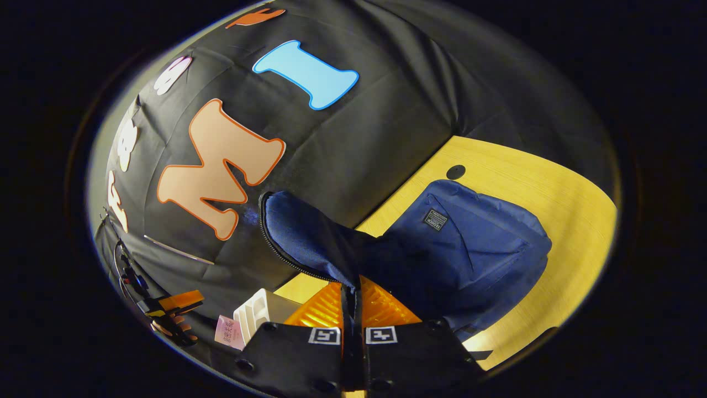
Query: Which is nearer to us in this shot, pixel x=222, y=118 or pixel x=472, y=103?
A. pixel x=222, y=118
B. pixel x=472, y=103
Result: A. pixel x=222, y=118
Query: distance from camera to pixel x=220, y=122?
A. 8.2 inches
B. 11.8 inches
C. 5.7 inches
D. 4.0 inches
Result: B. 11.8 inches
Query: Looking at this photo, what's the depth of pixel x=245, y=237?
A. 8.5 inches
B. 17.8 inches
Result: B. 17.8 inches
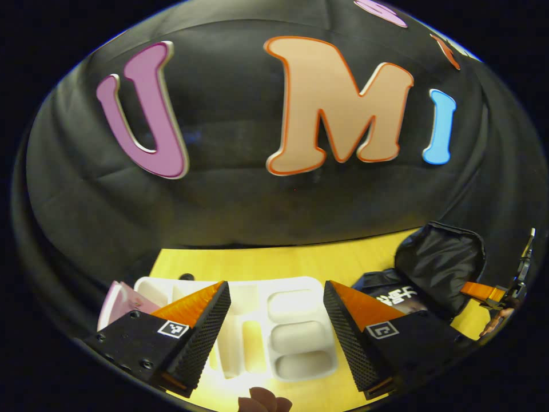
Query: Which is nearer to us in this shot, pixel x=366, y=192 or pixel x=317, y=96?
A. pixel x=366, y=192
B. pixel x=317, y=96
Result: B. pixel x=317, y=96
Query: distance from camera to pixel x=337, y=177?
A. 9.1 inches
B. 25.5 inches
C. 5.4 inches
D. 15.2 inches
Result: D. 15.2 inches
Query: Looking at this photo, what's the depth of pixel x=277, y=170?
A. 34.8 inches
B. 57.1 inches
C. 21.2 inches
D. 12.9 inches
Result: D. 12.9 inches
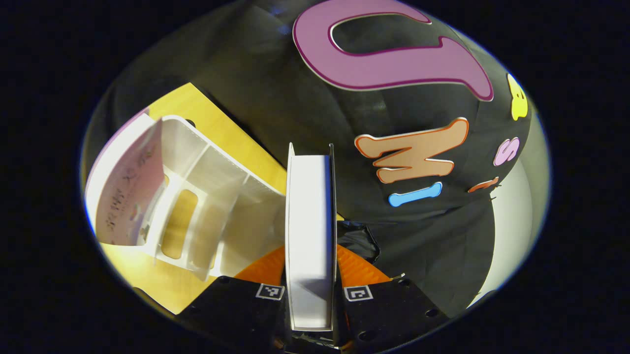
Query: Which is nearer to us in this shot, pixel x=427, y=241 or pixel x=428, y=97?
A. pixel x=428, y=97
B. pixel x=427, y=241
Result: A. pixel x=428, y=97
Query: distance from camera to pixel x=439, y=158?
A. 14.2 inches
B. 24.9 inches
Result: A. 14.2 inches
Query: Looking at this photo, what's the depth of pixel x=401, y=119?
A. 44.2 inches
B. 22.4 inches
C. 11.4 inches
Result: C. 11.4 inches
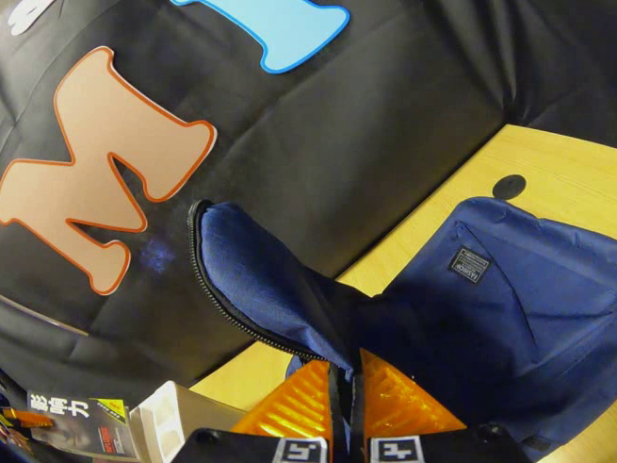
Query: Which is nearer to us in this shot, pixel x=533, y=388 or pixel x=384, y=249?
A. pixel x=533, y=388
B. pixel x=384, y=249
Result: A. pixel x=533, y=388
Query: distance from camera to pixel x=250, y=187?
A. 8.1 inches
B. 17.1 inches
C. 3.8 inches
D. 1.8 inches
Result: B. 17.1 inches
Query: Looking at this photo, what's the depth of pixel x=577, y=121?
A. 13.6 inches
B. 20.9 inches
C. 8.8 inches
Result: A. 13.6 inches
